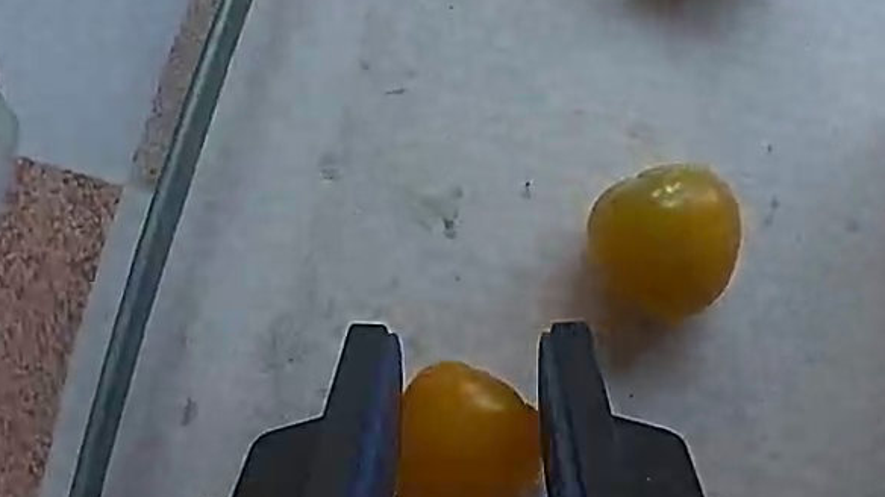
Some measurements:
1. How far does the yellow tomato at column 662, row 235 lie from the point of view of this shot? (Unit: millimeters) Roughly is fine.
124 mm
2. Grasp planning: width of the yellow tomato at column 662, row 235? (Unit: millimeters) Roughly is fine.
21 mm
